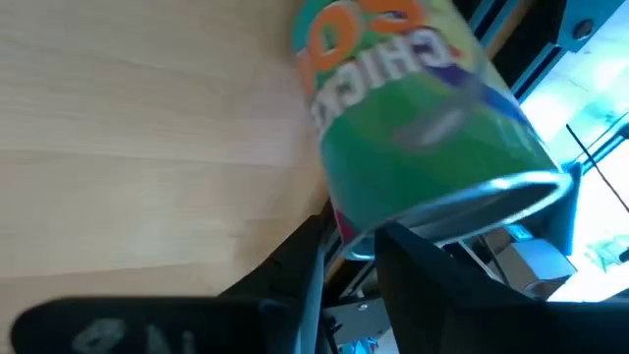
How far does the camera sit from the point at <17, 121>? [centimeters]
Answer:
Maybe 11.9 centimeters.
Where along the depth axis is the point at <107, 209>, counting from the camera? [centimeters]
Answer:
Looks like 16.3 centimeters.
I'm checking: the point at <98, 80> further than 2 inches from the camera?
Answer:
Yes.
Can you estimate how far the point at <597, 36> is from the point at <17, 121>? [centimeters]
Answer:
Around 29.1 centimeters.
